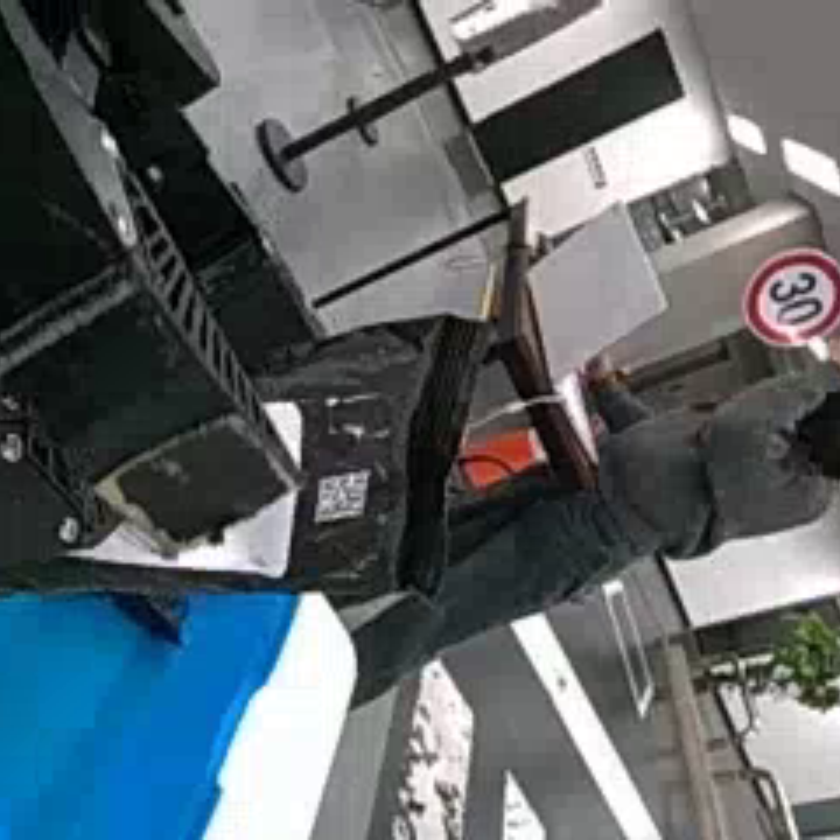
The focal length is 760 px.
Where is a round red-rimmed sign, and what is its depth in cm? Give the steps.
Pixel: (799, 295)
Edge pixels: (796, 250), (796, 344)
Apparent size = 344 − 250 = 94 px
Real size ≈ 44.8 cm
Depth = focal length × real size ÷ apparent size = 760 × 44.8 ÷ 94 = 362.2 cm
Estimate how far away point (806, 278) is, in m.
3.39
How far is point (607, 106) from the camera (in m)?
6.89
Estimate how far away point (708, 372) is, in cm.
760.7
